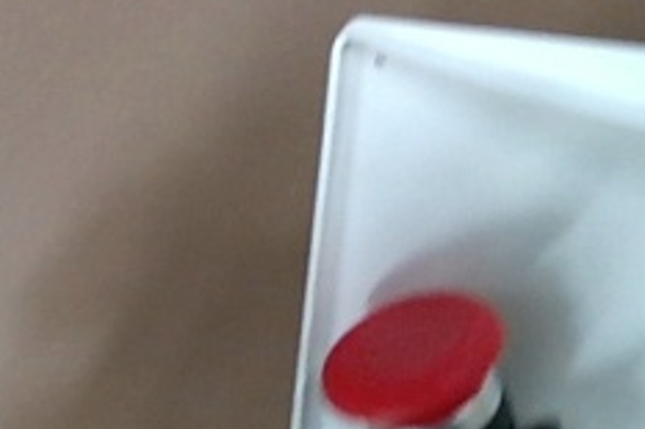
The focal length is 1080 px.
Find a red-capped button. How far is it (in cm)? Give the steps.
Location: (419, 355)
Edge pixels: (351, 417), (482, 302)
Size in pixels = sqrt((482 - 351)**2 + (417 - 302)**2) = 174 px
Actual size ~ 3.6 cm
Depth = focal length * actual size / size in pixels = 1080 * 3.6 / 174 = 22.3 cm
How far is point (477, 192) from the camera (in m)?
0.220
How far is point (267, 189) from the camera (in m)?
0.388
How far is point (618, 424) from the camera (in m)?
0.227
